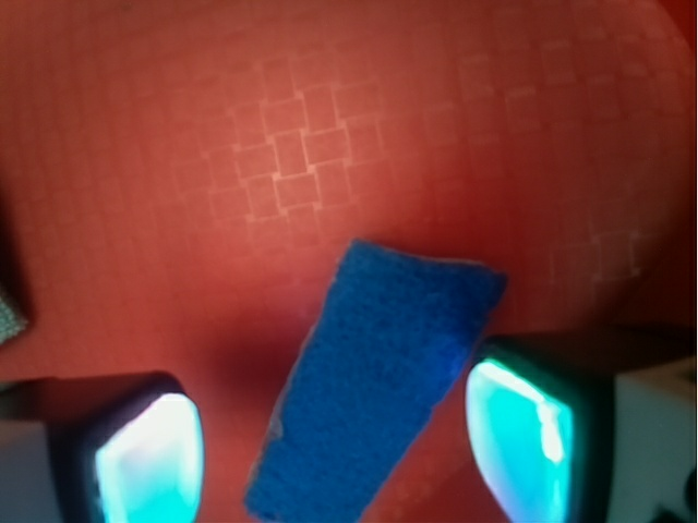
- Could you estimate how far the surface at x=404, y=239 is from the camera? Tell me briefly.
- Maybe 0.083 m.
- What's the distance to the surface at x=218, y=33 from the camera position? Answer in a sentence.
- The camera is 0.082 m from the surface at x=218, y=33.
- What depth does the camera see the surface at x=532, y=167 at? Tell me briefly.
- About 0.077 m.
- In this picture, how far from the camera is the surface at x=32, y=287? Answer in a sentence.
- I'd estimate 0.102 m.
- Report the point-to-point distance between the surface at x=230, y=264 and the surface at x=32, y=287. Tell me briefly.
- Estimated: 0.066 m.
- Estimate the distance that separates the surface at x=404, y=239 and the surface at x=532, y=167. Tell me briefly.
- Just about 0.032 m.
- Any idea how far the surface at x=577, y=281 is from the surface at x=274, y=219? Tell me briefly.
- Approximately 0.072 m.
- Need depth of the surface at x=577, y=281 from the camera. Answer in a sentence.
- It's roughly 0.079 m from the lens.
